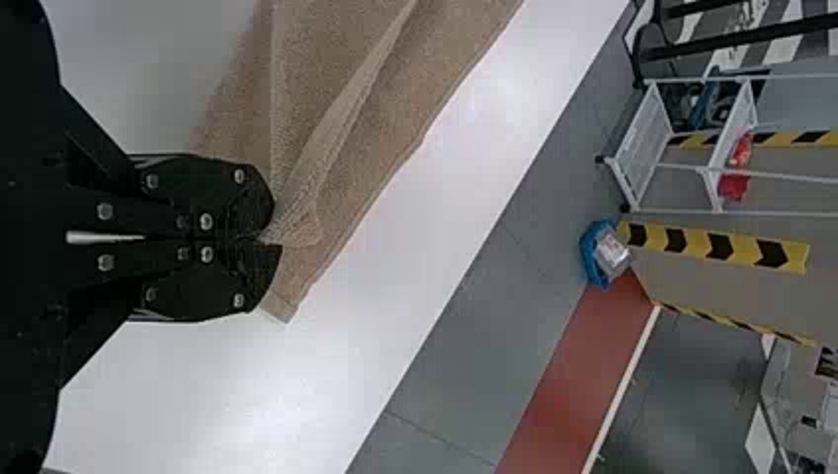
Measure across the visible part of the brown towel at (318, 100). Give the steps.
True span ≈ 15.4 cm
Edges: (240, 43), (402, 161)
Span in the image = √((402 - 240)² + (161 - 43)²) = 200 px
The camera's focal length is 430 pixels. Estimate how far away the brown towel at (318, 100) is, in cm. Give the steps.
Distance = focal length × true span / span in the image = 430 × 15.4 / 200 = 33.1 cm
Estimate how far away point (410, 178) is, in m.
0.415
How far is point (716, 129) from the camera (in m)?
2.311
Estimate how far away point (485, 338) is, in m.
1.751
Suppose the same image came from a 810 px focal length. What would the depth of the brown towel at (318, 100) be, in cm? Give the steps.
Distance = focal length × true span / span in the image = 810 × 15.4 / 200 = 62.4 cm
